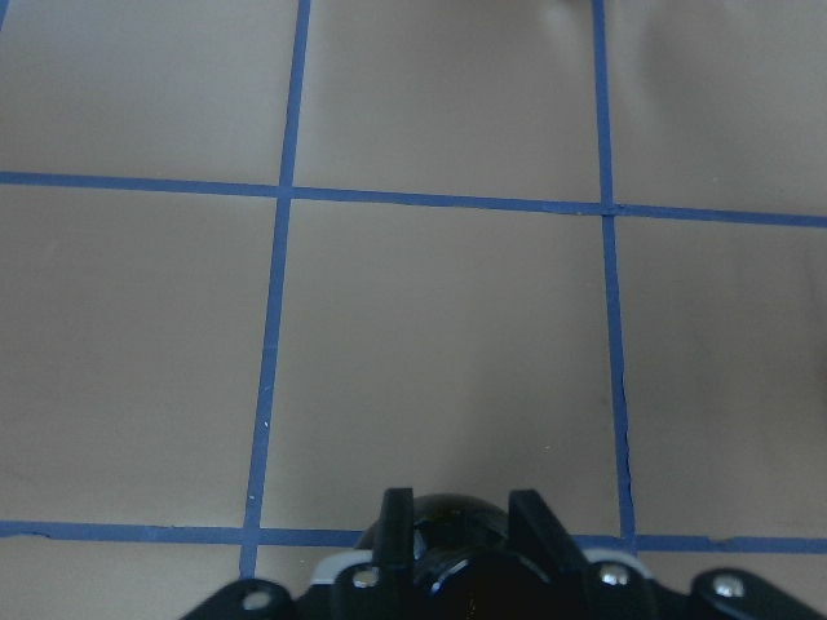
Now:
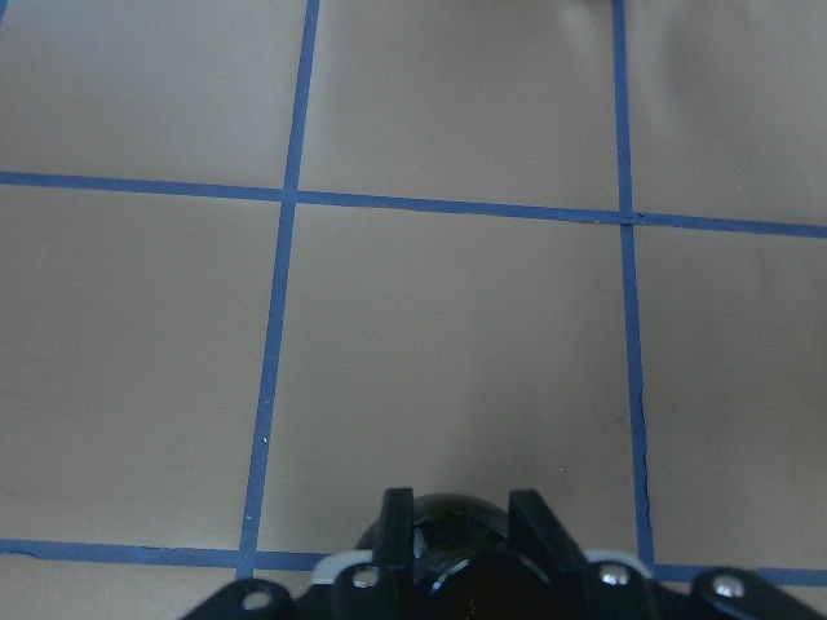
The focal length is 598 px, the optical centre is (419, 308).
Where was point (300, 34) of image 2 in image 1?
[293, 35]
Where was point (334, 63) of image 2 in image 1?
[325, 64]
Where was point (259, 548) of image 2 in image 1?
[262, 525]
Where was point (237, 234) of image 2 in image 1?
[235, 229]
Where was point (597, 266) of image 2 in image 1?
[580, 256]
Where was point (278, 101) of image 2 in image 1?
[272, 100]
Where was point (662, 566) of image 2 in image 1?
[642, 536]
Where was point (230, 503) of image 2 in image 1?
[234, 484]
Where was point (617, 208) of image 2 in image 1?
[598, 200]
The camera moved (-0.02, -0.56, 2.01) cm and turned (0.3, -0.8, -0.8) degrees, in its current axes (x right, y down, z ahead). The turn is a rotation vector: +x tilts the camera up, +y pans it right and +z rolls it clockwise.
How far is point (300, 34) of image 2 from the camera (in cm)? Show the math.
Same point in image 1: (293, 35)
Lens distortion: small
Without the rotation = (293, 35) rotated by (-0.3, 0.8, 0.8) degrees = (306, 38)
Parallax in x = 306 - 300 = 6 px, too small to triangulate
Estimated depth ~ 46.9 cm
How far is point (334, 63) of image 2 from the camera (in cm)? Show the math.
Same point in image 1: (325, 64)
Lens distortion: small
Without the rotation = (325, 64) rotated by (-0.3, 0.8, 0.8) degrees = (337, 67)
Parallax in y = 67 - 63 = 4 px, too small to triangulate
Estimated depth ~ 46.3 cm
